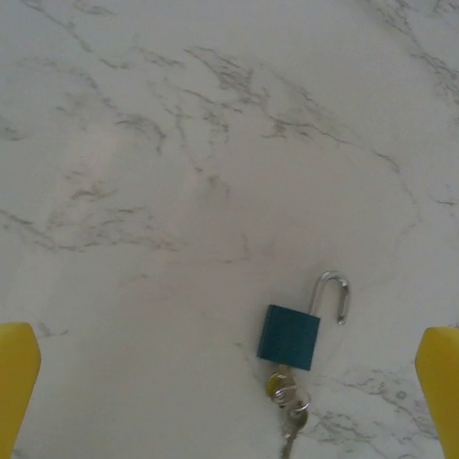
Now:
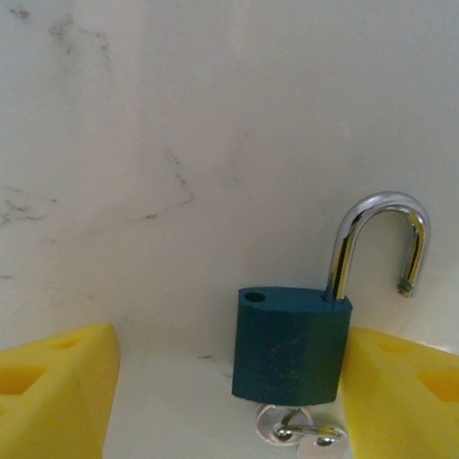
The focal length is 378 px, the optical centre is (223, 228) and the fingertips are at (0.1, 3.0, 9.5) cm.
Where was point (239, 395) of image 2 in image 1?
[263, 357]
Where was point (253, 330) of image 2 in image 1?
[273, 319]
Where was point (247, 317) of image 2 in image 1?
[271, 312]
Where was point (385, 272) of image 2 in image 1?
[331, 312]
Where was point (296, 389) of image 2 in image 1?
[293, 354]
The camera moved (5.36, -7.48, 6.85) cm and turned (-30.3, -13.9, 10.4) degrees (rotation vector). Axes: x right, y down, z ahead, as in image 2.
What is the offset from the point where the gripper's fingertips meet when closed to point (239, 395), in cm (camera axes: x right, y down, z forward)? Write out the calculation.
Same point in image 1: (263, 357)
Lens distortion: small
Without the rotation = (263, 357) rotated by (30.3, 13.9, -10.4) degrees = (364, 134)
Shift in y = 134 - 395 = -261 px
Pixels from centre = 134 - 228 = -94 px
Depth = (focal length * move down - pixels from centre * move ahead) / shift = (378 * (-7.48) - (-94) * 6.85) / (-261) = (-2827.44 - (-643.9)) / (-261) = -2183.54 / (-261) = 8.4 cm
Right of the camera = (x - centre x) * depth / focal length = (239 - 223) * 8.4 / 378 = 0.4 cm
Down from the camera = (y - centre y) * depth / focal length = (395 - 228) * 8.4 / 378 = 3.7 cm
Offset = (right, down, depth) - fingertips = (0.4, 3.7, 8.4) - (0.1, 3.0, 9.5) = (0.3, 0.7, -1.1) cm
Between the fingers? yes
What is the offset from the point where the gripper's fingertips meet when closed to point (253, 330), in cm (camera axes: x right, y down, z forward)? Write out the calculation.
Same point in image 1: (273, 319)
Lens distortion: small
Without the rotation = (273, 319) rotated by (30.3, 13.9, -10.4) degrees = (373, 92)
Shift in y = 92 - 330 = -238 px
Pixels from centre = 92 - 228 = -136 px
Depth = (focal length * move down - pixels from centre * move ahead) / shift = (378 * (-7.48) - (-136) * 6.85) / (-238) = (-2827.44 - (-931.6)) / (-238) = -1895.84 / (-238) = 8.0 cm
Right of the camera = (x - centre x) * depth / focal length = (253 - 223) * 8.0 / 378 = 0.6 cm
Down from the camera = (y - centre y) * depth / focal length = (330 - 228) * 8.0 / 378 = 2.2 cm
Offset = (right, down, depth) - fingertips = (0.6, 2.2, 8.0) - (0.1, 3.0, 9.5) = (0.5, -0.8, -1.5) cm
Between the fingers? maybe
